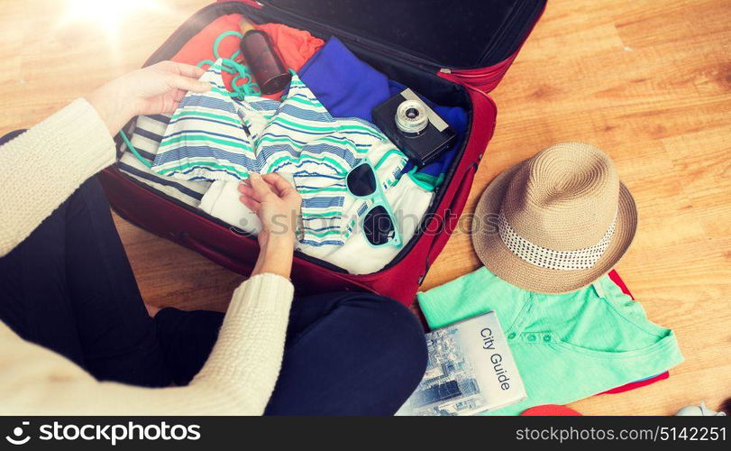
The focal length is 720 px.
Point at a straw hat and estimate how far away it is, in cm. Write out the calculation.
Pixel: (555, 220)
Endpoints: (479, 256), (625, 188)
Size in the image = sqrt((625 - 479)^2 + (256 - 188)^2) = 161 px
Physical size ≈ 25.0 cm
Depth = focal length * physical size / size in the image = 720 * 25.0 / 161 = 111.8 cm
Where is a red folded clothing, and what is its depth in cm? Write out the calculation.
Pixel: (229, 45)
Endpoints: (180, 49), (321, 45)
Size in the image = sqrt((321 - 180)^2 + (49 - 45)^2) = 141 px
Physical size ≈ 24.4 cm
Depth = focal length * physical size / size in the image = 720 * 24.4 / 141 = 124.6 cm
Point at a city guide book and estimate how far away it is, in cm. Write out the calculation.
Pixel: (467, 371)
Endpoints: (397, 414), (507, 340)
Size in the image = sqrt((507 - 397)^2 + (414 - 340)^2) = 133 px
Physical size ≈ 21.3 cm
Depth = focal length * physical size / size in the image = 720 * 21.3 / 133 = 115.3 cm
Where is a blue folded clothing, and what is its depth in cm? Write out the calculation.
Pixel: (368, 93)
Endpoints: (312, 57), (452, 158)
Size in the image = sqrt((452 - 312)^2 + (158 - 57)^2) = 173 px
Physical size ≈ 29.1 cm
Depth = focal length * physical size / size in the image = 720 * 29.1 / 173 = 121.1 cm
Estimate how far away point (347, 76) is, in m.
1.211
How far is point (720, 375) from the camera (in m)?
1.173
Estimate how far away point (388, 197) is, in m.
1.156
